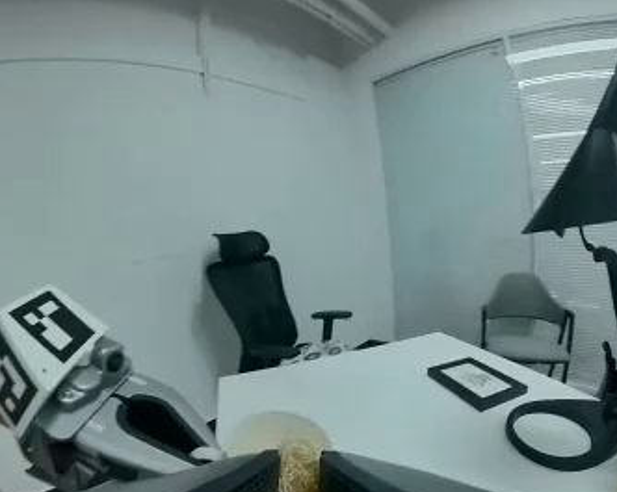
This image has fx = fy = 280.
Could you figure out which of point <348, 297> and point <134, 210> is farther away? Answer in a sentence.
Of point <348, 297> and point <134, 210>, the one sitting further away is point <348, 297>.
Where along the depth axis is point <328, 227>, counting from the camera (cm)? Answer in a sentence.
The range from the camera to point <328, 227> is 208 centimeters.
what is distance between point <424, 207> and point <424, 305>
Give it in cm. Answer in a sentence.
Point <424, 207> and point <424, 305> are 78 centimeters apart.
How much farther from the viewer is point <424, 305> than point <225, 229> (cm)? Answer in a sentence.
Measured from the camera, point <424, 305> sits behind point <225, 229> by 52 centimeters.
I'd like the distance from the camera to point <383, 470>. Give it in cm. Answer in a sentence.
Relative to the camera, point <383, 470> sits at a depth of 7 centimeters.
